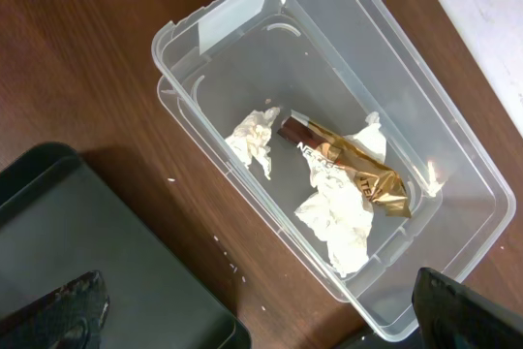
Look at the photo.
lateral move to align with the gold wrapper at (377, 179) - right by 11.9 cm
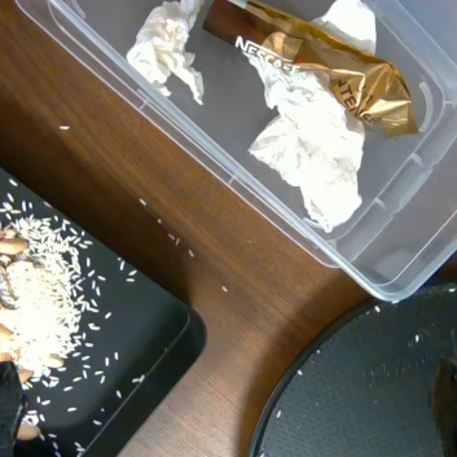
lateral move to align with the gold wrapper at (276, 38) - right by 3.1 cm
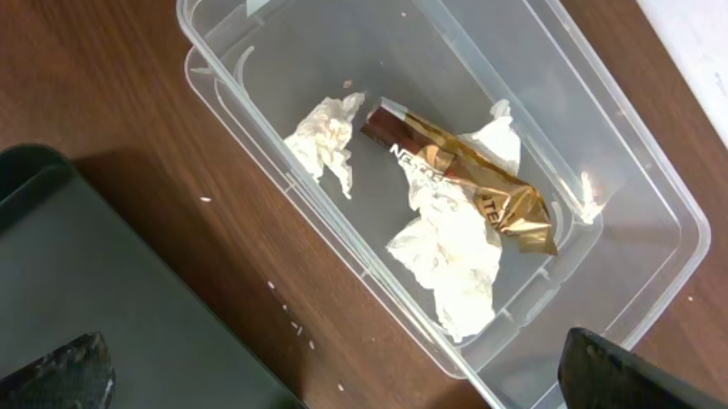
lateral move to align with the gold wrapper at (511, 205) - right by 12.2 cm
